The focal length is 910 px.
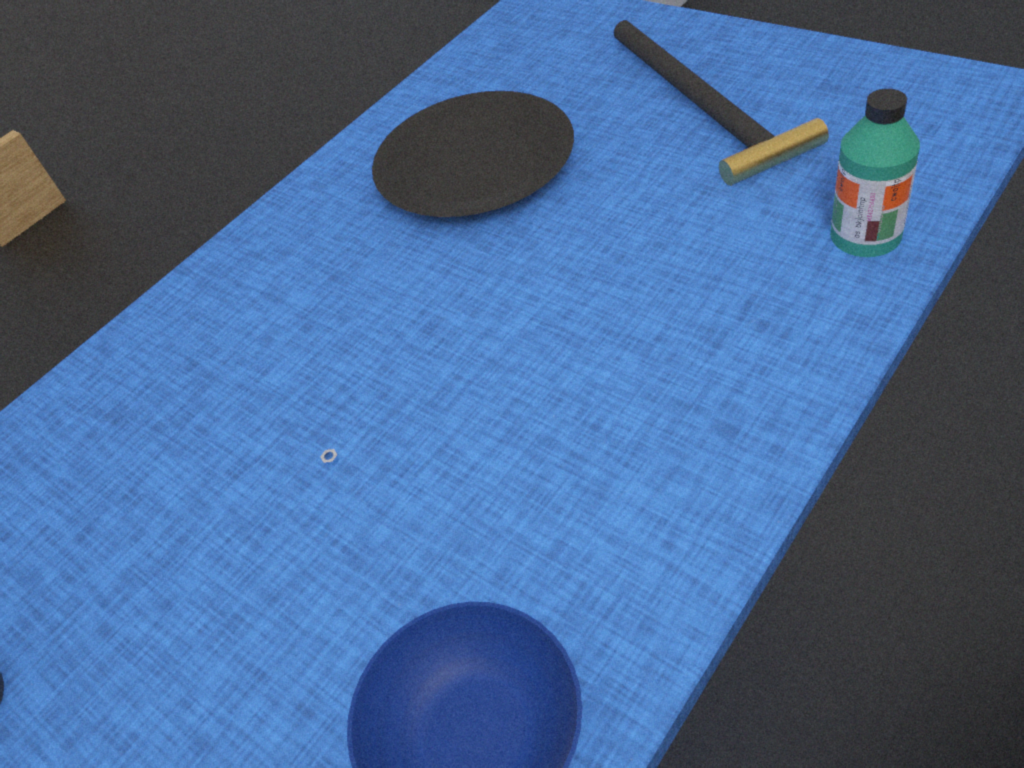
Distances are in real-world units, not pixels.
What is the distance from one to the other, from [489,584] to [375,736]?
0.134 meters

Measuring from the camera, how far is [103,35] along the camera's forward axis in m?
3.513

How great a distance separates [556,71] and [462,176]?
21.6 cm

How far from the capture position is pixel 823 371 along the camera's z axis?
733 mm

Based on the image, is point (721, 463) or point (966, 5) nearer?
point (721, 463)

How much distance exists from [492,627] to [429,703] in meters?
0.065

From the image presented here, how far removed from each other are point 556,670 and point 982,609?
1.195 meters

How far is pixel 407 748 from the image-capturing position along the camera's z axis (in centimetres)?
58.7

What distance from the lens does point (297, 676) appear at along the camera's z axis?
25.23 inches

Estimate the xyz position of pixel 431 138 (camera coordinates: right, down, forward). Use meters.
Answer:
(-0.091, -0.279, 1.031)

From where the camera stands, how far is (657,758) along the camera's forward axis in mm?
578

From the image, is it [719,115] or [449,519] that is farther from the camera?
[719,115]

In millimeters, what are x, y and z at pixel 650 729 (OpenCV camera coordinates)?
(88, 219, 575)

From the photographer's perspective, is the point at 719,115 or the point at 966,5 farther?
the point at 966,5

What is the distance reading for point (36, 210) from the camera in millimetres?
2726

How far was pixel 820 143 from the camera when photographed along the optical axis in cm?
90.4

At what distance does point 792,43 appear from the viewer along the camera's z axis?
41.05 inches

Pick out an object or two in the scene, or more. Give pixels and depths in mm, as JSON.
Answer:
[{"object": "plate", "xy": [473, 153], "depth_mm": 1005}]
